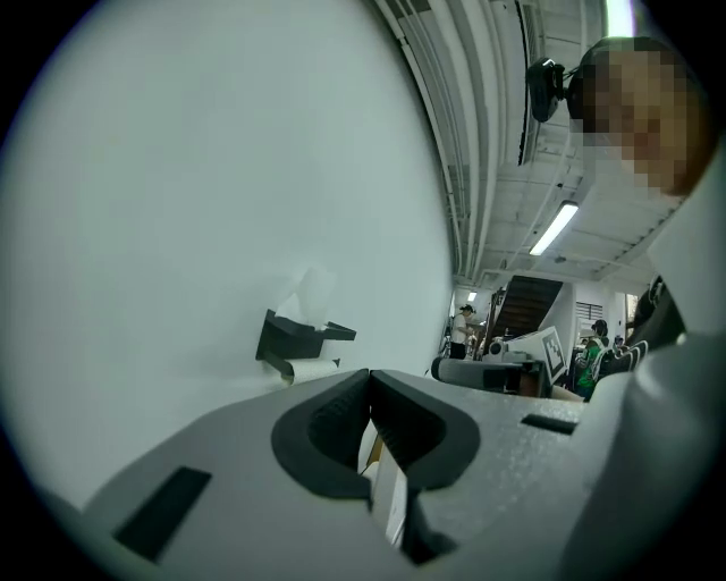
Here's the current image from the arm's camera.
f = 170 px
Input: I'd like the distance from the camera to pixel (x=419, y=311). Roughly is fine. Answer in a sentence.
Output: The distance between the lens and pixel (x=419, y=311) is 1264 mm.
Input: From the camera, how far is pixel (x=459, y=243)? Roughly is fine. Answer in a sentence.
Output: The estimated depth of pixel (x=459, y=243) from the camera is 2372 mm.
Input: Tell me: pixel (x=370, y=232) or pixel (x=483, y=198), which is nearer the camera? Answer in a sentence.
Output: Looking at pixel (x=370, y=232) and pixel (x=483, y=198), the camera sits closer to pixel (x=370, y=232).
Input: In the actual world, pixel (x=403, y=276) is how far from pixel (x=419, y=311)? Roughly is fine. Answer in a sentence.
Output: The segment joining pixel (x=403, y=276) and pixel (x=419, y=311) has a length of 519 mm.
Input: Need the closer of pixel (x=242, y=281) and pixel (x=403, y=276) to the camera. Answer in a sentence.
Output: Looking at pixel (x=242, y=281) and pixel (x=403, y=276), what sits nearer the lens is pixel (x=242, y=281).
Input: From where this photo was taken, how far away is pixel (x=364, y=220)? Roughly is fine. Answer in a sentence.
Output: Along the camera's viewing axis, pixel (x=364, y=220) is 503 mm out.
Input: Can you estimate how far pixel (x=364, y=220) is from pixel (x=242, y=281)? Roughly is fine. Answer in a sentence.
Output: Pixel (x=364, y=220) lies at a distance from pixel (x=242, y=281) of about 383 mm.
